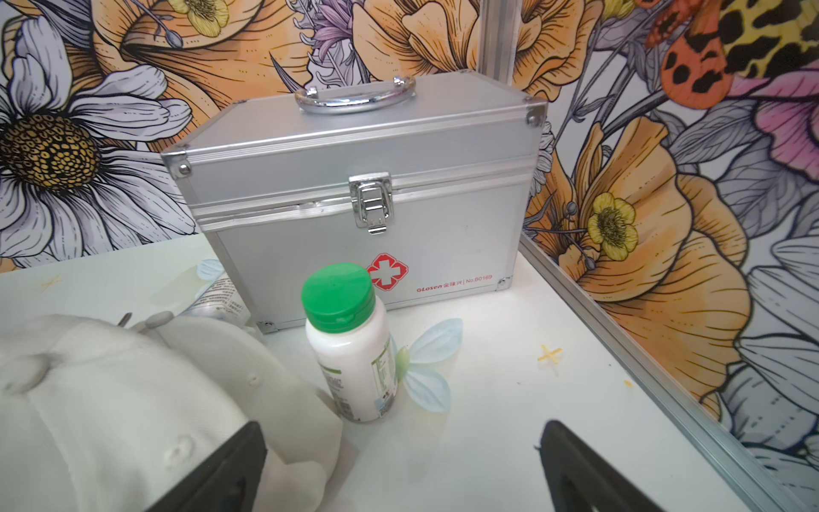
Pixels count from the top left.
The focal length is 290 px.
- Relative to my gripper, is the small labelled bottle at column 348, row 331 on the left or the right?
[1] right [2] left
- [2]
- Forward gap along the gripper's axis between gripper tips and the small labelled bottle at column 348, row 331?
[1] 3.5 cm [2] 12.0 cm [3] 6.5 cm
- [3]
